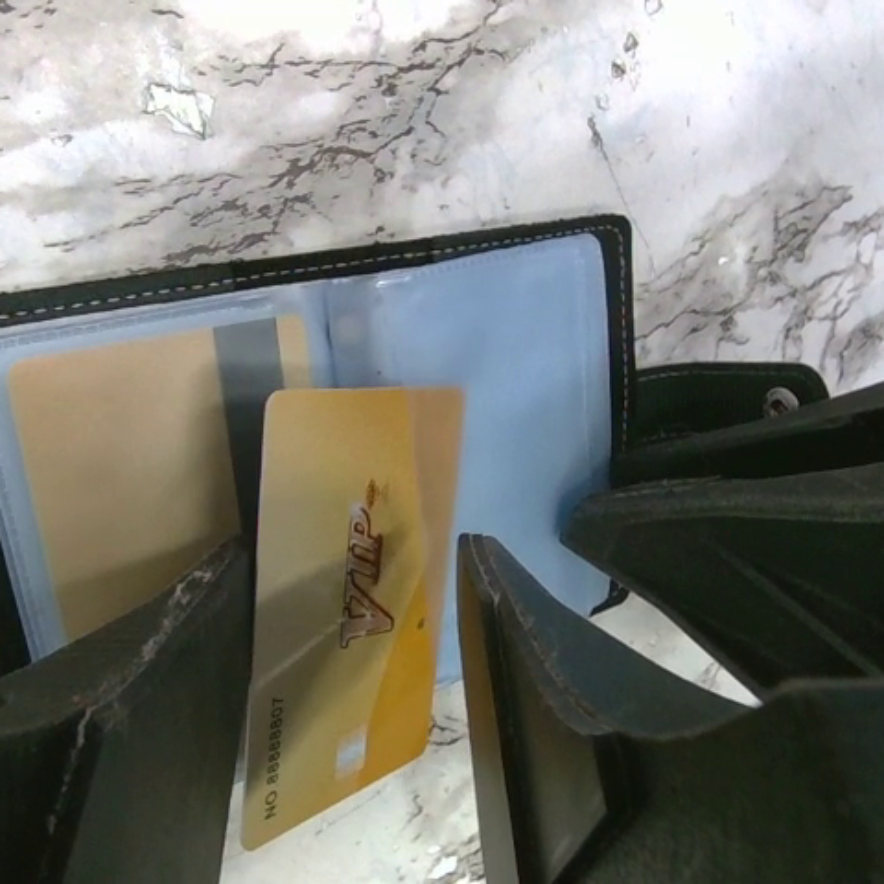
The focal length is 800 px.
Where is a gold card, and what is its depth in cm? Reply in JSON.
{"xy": [356, 442], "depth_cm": 14.9}
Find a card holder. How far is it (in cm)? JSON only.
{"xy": [453, 280], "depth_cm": 16.4}
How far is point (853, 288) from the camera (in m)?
0.26
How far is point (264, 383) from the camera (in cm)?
14.7
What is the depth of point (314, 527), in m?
0.14
